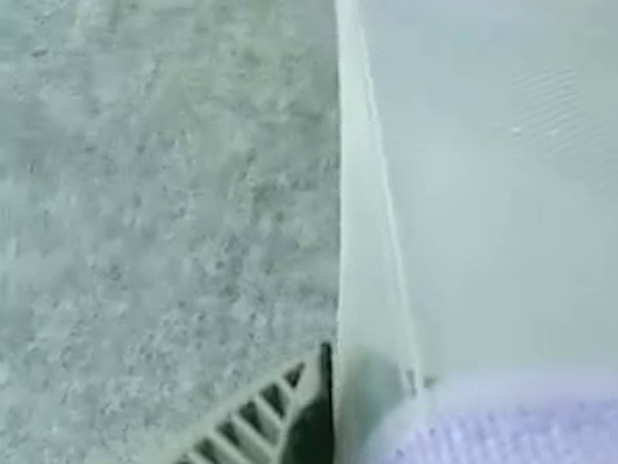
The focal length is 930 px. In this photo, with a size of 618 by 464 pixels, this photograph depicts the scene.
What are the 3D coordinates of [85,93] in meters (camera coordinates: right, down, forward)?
(-0.065, -0.041, 0.282)

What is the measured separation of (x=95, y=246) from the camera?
27.5 cm

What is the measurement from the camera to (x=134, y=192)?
276mm

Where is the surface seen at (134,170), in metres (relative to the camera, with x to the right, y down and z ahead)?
(-0.050, -0.018, 0.277)

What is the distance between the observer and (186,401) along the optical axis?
10.49 inches

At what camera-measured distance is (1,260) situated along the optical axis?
27.7cm

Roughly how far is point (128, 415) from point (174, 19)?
11.6 centimetres

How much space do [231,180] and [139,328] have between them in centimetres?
5.0

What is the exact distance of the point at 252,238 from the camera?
272 mm

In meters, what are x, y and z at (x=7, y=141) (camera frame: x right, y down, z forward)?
(-0.087, -0.026, 0.282)

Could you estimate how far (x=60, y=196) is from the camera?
0.912ft

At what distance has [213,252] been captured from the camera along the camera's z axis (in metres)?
0.27

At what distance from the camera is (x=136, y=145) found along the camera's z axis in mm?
278

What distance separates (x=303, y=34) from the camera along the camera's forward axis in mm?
279
